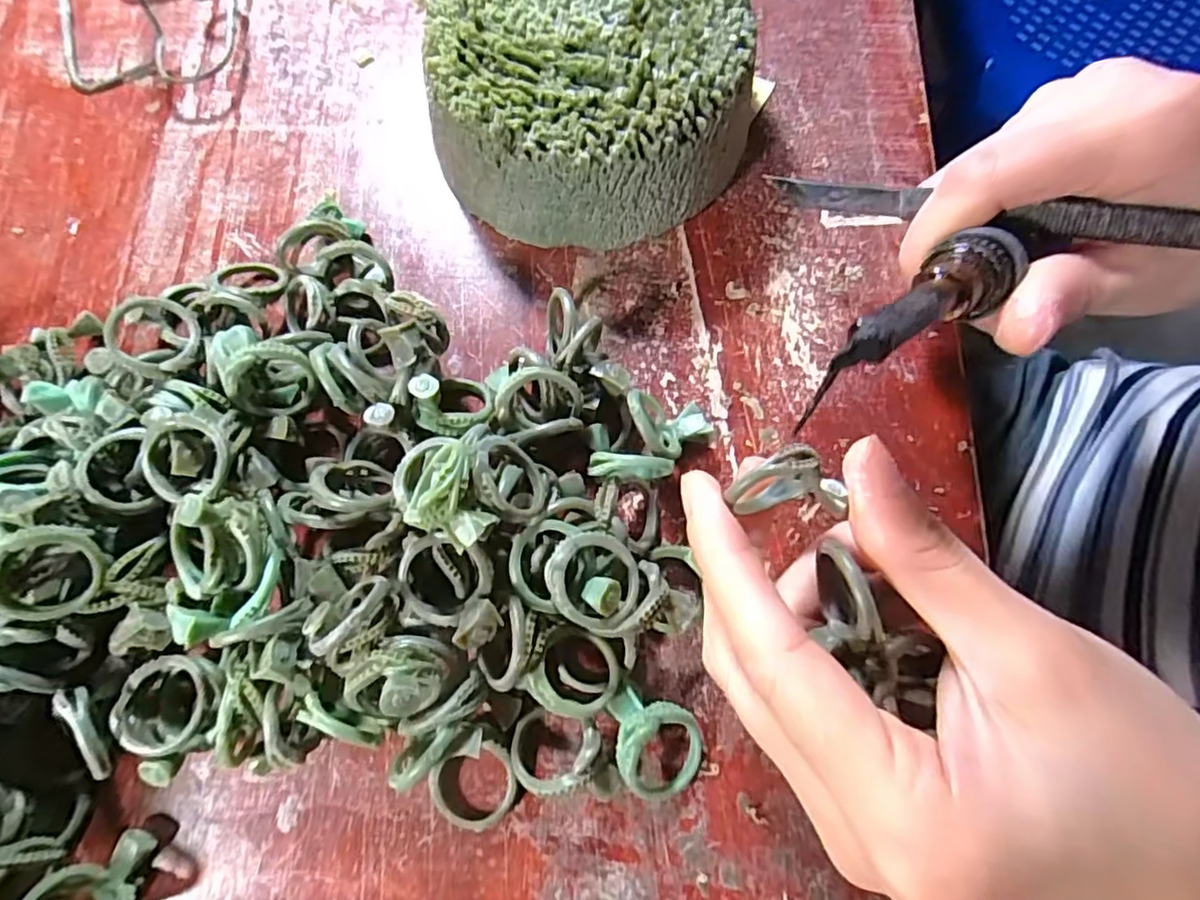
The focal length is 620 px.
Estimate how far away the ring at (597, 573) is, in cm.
15.6
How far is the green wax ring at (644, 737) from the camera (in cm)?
15.9
